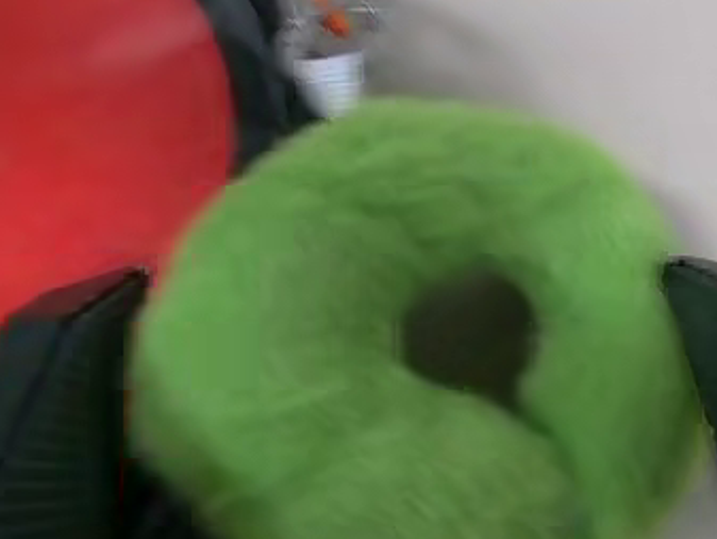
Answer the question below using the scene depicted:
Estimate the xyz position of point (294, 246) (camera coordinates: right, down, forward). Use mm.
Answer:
(-7, -3, 91)

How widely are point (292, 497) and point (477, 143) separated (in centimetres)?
4.6

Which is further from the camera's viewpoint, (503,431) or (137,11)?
(137,11)

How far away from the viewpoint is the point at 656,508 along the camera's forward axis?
3.58 inches

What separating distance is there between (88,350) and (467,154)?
0.157ft

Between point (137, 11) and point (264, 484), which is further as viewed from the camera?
point (137, 11)

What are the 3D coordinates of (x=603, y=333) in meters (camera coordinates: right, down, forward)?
(0.028, 0.007, 0.097)

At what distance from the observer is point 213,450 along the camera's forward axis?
0.271 ft

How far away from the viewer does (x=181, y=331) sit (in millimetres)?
84

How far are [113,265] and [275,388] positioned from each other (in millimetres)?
35

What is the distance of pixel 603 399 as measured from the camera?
94 mm

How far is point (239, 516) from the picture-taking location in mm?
84

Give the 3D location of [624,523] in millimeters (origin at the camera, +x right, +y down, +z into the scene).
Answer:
(27, 26, 88)

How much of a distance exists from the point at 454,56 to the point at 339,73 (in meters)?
0.04

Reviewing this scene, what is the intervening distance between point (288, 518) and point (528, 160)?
49 millimetres

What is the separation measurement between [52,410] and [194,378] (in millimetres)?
15

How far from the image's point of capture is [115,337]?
0.09 m

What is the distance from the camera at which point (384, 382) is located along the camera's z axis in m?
0.09

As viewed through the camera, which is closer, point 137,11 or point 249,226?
point 249,226

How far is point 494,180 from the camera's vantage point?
0.324ft

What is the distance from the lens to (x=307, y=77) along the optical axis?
0.390 ft
